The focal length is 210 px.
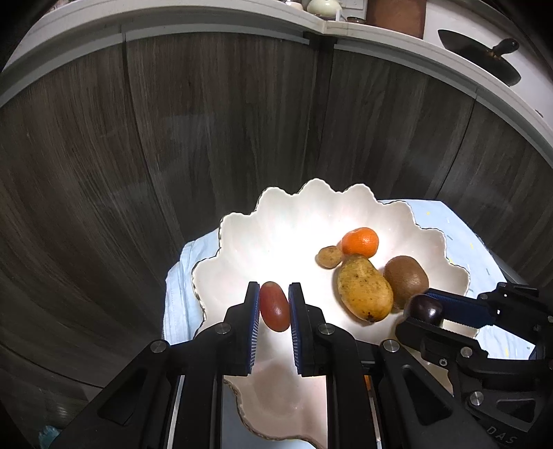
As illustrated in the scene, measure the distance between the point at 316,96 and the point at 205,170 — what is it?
359mm

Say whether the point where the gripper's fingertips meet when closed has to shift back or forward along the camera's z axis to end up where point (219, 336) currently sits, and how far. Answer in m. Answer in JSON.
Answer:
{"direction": "back", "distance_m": 0.057}

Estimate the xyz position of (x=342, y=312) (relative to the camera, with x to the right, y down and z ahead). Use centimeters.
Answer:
(7.3, 8.2, 20.7)

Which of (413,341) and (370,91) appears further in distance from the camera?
(370,91)

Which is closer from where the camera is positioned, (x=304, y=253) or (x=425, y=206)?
(x=304, y=253)

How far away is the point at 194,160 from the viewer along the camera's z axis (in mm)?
300

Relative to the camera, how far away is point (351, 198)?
257 mm

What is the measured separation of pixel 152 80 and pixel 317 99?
422mm

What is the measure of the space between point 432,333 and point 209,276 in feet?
0.531

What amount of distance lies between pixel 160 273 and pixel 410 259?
1.292 feet

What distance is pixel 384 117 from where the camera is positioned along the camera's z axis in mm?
386

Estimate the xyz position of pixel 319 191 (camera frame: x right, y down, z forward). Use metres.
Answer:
(0.057, -0.053, 0.253)

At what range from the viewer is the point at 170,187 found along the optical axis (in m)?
0.289

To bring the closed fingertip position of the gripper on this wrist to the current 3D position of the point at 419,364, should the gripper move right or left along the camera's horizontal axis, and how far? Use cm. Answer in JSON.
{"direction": "right", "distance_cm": 5.2}

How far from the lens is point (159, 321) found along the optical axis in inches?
15.67

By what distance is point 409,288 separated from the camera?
0.176 m

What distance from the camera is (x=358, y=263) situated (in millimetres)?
206

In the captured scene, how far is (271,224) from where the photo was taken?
23.1 cm

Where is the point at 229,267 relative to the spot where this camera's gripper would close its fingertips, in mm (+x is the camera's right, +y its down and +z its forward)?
(-40, -6, 56)

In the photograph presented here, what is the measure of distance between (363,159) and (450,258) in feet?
1.081

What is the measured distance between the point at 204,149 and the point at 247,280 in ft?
0.737

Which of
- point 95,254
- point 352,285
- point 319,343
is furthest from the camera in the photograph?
point 95,254

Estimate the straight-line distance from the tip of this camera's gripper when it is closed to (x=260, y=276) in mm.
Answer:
84

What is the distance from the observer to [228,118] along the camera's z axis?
30.8 centimetres

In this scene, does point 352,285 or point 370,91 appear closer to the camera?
point 352,285

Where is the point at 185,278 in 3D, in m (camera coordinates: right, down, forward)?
(-0.100, 0.050, 0.222)

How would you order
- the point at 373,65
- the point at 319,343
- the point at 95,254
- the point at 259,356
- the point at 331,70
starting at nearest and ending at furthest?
1. the point at 319,343
2. the point at 259,356
3. the point at 95,254
4. the point at 373,65
5. the point at 331,70
